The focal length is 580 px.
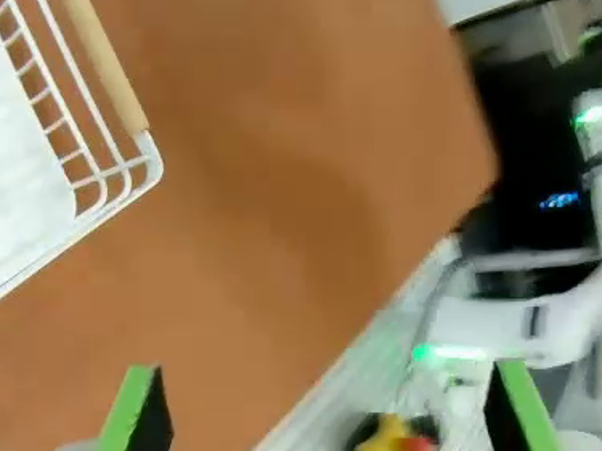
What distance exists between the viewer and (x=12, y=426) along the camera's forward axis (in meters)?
0.383

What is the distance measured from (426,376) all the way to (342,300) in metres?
0.348

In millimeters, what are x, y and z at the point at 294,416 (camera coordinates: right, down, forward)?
(-9, 245, 721)

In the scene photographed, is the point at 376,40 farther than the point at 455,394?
No

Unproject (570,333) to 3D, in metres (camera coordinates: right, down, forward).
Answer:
(0.414, 0.167, 0.820)

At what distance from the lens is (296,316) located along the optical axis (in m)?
0.615

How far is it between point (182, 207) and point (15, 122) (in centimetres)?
17.3

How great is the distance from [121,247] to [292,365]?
23.0cm

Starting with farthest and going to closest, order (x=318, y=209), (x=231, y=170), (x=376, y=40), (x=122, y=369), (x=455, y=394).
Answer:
(x=455, y=394)
(x=376, y=40)
(x=318, y=209)
(x=231, y=170)
(x=122, y=369)

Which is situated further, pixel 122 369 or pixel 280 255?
pixel 280 255

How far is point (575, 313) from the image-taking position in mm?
823

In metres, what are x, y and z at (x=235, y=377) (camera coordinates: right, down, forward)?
(-0.064, 0.147, 0.546)

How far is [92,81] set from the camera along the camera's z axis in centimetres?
46.8

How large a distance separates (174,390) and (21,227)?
19.5 cm

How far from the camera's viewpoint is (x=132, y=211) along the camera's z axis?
486mm

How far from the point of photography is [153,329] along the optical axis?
487 millimetres

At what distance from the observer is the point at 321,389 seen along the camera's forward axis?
765 millimetres

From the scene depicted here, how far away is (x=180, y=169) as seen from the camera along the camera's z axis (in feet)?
1.731

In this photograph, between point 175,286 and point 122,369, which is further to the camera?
point 175,286

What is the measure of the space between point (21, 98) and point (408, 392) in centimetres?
72.2

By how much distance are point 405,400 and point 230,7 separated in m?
0.642

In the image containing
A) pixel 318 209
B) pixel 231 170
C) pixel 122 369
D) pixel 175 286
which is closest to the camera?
pixel 122 369

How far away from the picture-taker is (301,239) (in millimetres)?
633
